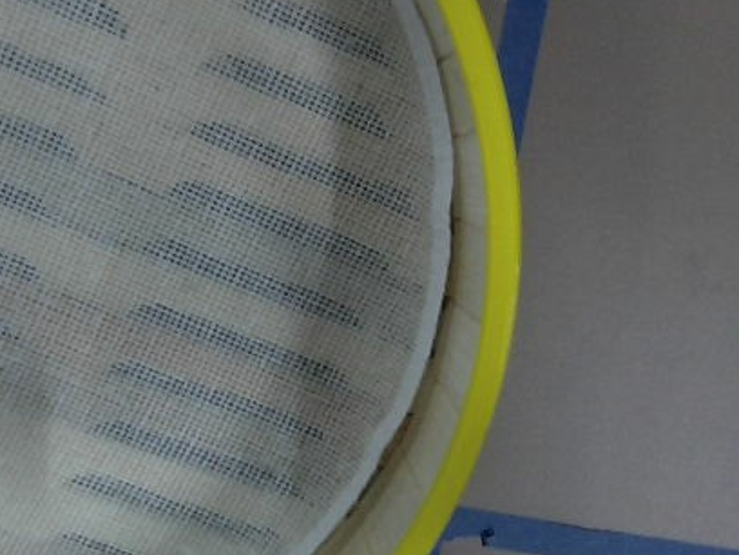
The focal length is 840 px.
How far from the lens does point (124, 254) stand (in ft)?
0.59

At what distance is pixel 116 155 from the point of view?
0.583 feet

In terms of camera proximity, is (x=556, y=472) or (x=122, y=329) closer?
(x=122, y=329)

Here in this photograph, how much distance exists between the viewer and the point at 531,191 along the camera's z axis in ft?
0.70

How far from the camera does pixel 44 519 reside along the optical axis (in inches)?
7.26

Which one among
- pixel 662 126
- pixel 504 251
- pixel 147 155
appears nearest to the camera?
pixel 504 251

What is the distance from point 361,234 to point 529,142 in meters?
0.06

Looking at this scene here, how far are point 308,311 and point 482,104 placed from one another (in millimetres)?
60

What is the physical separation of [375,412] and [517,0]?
0.10m

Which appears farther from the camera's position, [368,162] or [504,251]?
[368,162]

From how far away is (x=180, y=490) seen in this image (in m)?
0.19

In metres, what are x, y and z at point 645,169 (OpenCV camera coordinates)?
(0.070, -0.027, 0.217)

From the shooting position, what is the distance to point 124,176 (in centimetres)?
17.8

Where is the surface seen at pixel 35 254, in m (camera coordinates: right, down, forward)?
(-0.073, -0.005, 0.178)

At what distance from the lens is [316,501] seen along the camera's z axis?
7.47 inches

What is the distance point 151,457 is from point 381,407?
0.05 metres

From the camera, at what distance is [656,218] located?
21.9 centimetres

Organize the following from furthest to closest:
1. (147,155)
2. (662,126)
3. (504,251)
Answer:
1. (662,126)
2. (147,155)
3. (504,251)

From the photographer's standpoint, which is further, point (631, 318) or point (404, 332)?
point (631, 318)

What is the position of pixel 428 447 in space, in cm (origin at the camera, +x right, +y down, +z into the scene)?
(1.2, 3.5, 17.2)

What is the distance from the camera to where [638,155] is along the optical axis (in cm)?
21.6

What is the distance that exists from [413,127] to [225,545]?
0.10 metres
